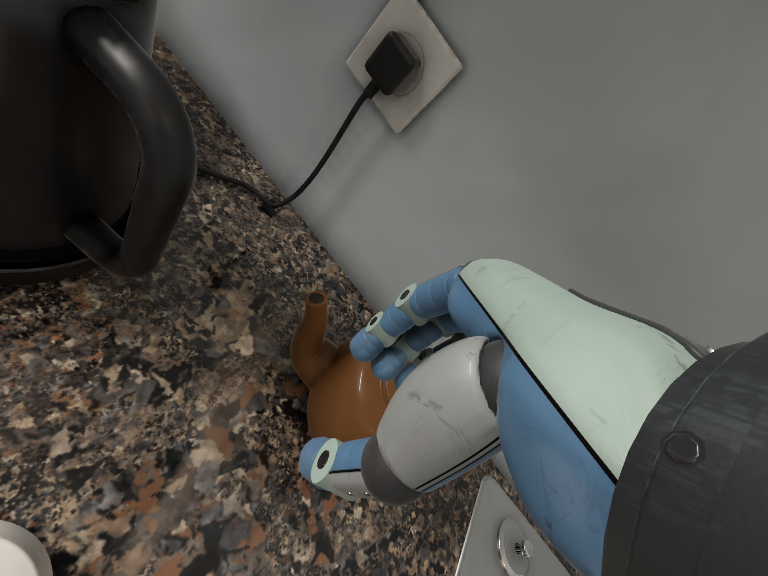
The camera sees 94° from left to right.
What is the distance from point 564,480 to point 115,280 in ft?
1.16

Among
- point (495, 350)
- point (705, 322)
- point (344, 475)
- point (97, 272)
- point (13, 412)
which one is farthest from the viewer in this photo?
point (705, 322)

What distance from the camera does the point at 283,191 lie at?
1.547ft

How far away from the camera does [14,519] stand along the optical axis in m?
0.21

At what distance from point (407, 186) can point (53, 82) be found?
0.935 feet

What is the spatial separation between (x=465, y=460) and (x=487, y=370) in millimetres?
20

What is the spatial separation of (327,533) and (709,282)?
39.9 cm

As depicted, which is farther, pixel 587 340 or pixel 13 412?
pixel 13 412

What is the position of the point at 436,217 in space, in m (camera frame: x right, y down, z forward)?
(0.057, -0.077, 0.389)

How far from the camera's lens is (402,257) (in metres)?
0.43

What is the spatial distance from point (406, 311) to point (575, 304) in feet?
0.27

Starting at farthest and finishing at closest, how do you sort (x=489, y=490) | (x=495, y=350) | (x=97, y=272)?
1. (x=489, y=490)
2. (x=97, y=272)
3. (x=495, y=350)

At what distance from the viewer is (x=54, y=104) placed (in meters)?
0.18

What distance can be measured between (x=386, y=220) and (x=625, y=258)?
242mm

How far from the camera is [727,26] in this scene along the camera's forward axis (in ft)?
0.77

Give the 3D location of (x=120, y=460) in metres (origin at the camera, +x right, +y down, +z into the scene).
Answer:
(-0.187, 0.122, 0.254)

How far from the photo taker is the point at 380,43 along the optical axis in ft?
1.00

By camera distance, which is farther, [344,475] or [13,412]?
[13,412]

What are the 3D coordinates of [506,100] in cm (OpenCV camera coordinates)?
(10.6, -16.2, 31.0)

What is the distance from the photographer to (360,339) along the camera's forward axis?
16.2 cm

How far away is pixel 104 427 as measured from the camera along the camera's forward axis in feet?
0.84

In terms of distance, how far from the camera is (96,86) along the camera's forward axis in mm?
183

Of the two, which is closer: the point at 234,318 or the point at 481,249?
the point at 234,318
